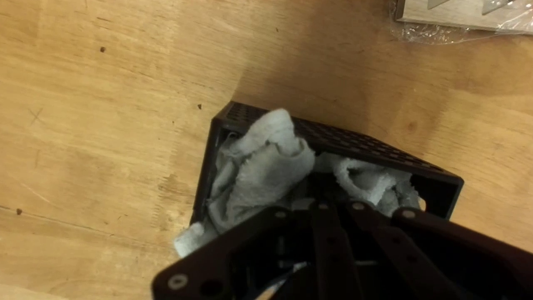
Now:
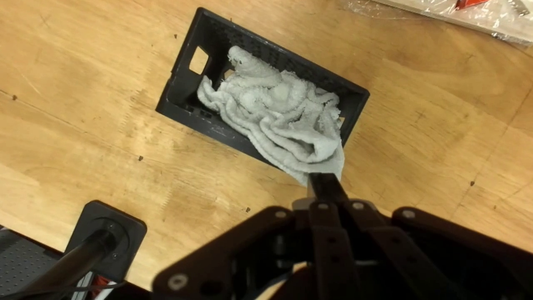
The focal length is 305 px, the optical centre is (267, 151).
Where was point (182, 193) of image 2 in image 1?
hidden
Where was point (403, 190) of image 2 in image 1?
[484, 230]
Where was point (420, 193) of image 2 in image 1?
[504, 229]
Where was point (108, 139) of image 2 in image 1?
[141, 238]
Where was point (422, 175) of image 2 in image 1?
[504, 210]
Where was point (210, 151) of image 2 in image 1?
hidden
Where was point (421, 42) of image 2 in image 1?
[491, 63]
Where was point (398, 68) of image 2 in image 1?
[468, 97]
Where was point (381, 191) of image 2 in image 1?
hidden
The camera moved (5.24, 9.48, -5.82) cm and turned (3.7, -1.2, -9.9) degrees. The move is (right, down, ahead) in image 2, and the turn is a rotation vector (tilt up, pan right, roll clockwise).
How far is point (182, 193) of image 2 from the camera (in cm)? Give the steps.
In image 1: hidden, so can't triangulate
Depth ≈ 36.3 cm
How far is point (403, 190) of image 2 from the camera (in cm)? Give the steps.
In image 1: (484, 230)
Lens distortion: small
Without the rotation = (484, 230) rotated by (-3.7, 1.2, 9.9) degrees = (480, 291)
Disparity in y = 291 - 190 = 101 px
Pixels from centre = 291 - 151 = 140 px
Depth = (focal length × move down - pixels from centre × move ahead) / disparity = (305 × 9.48 - 140 × (-5.82)) / 101 = (2891.4 - (-814.8)) / 101 = 3706.2 / 101 = 36.7 cm
